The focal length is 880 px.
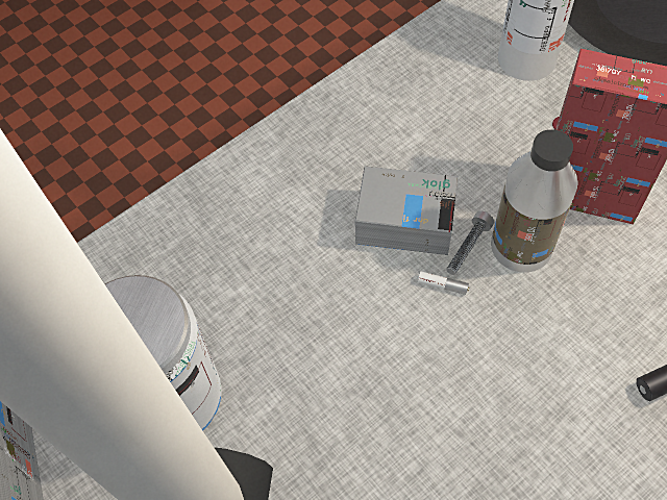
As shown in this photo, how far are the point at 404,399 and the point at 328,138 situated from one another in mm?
278

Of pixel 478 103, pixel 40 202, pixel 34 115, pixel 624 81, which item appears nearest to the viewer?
pixel 40 202

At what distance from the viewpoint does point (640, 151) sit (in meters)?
0.72

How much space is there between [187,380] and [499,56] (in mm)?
481

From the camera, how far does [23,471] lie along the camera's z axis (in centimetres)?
67.0

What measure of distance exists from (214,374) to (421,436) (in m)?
0.18

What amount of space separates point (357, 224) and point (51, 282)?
55.4 centimetres

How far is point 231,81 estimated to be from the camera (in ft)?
6.17

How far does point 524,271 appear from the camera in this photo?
78.6 centimetres

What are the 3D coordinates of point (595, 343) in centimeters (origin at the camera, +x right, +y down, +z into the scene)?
(22.4, 8.0, 75.2)

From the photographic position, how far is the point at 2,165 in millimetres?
200

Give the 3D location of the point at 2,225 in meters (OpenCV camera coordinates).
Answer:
(-0.076, -0.006, 0.203)

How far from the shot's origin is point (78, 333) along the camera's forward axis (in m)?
0.25

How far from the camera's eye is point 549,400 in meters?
0.73

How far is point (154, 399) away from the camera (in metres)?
0.32

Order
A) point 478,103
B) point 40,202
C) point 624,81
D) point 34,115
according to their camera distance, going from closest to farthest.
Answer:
1. point 40,202
2. point 624,81
3. point 478,103
4. point 34,115

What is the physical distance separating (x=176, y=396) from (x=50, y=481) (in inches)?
16.16

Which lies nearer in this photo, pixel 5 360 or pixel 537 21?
pixel 5 360

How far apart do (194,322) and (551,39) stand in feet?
1.48

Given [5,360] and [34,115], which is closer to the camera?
[5,360]

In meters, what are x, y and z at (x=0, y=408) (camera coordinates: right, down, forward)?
(-0.250, 0.119, 0.660)

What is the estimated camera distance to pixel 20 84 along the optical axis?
6.215 ft

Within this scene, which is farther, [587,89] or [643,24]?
[643,24]
